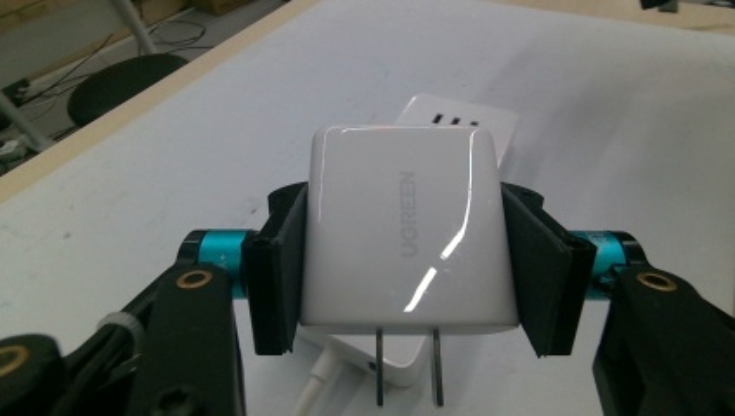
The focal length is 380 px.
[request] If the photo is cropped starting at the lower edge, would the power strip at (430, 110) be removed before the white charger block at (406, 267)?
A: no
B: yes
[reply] A: no
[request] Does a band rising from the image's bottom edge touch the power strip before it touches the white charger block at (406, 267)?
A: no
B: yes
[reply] A: no
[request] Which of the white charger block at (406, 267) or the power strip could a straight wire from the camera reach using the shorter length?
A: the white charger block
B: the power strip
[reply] A: the white charger block
